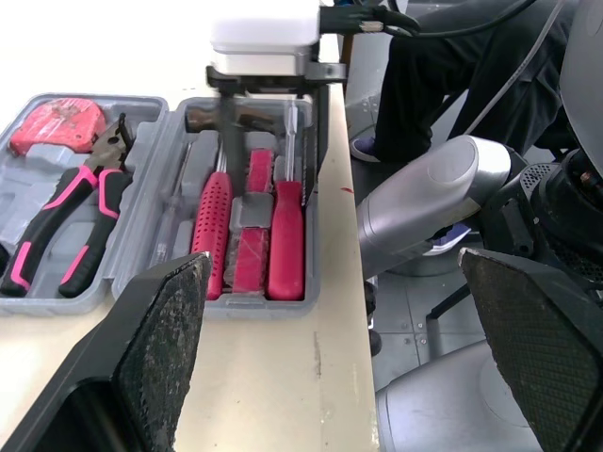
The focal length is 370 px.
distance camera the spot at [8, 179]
about 25.9 centimetres
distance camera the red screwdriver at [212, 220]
about 23.8 centimetres
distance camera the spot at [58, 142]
about 27.9 centimetres
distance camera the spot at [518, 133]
about 70.2 centimetres
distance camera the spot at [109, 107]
about 31.3 centimetres
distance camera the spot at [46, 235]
about 22.6 centimetres
